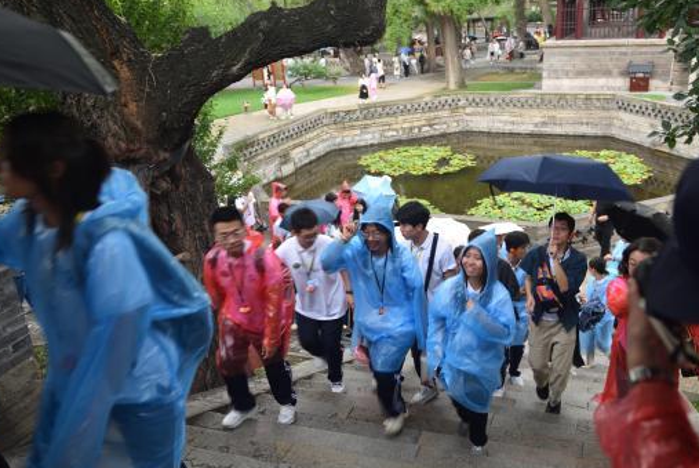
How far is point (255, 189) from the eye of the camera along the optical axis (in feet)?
42.7

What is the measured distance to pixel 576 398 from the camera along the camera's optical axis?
15.8 ft

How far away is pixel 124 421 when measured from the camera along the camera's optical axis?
7.13 feet

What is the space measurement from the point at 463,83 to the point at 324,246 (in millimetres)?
23326

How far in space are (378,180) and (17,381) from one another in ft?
9.50

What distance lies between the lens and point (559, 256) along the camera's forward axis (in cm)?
431

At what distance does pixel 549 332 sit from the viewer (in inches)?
170

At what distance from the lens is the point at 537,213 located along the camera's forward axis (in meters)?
14.0

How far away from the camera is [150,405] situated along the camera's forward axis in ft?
7.23

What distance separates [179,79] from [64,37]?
2017 millimetres

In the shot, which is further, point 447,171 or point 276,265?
point 447,171

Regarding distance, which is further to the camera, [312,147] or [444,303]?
[312,147]

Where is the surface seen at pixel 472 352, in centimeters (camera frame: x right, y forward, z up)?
(72, 351, -69)

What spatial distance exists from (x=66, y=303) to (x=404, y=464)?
211 centimetres

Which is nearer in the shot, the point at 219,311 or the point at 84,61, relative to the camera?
the point at 84,61

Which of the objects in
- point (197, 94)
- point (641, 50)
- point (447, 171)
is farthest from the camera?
point (641, 50)

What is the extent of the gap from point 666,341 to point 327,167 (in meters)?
18.5

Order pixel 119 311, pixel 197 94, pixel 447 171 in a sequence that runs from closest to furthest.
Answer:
pixel 119 311, pixel 197 94, pixel 447 171

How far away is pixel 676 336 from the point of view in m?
1.19

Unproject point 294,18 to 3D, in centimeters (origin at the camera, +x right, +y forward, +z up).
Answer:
(-37, 427, 146)

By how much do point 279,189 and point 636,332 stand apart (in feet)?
27.0

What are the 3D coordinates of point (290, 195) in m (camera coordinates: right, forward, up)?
(-1.63, 17.34, 1.07)

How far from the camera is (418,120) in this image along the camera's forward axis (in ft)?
70.2
